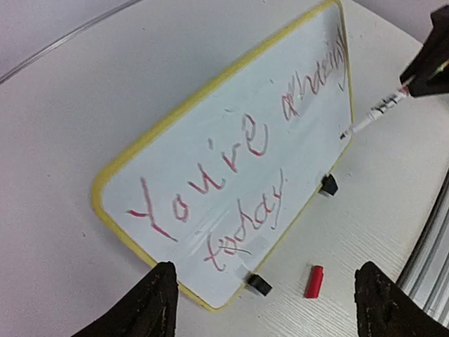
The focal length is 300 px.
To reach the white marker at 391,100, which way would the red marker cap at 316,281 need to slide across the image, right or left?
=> Right
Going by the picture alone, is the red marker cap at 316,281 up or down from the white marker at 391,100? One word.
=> Down
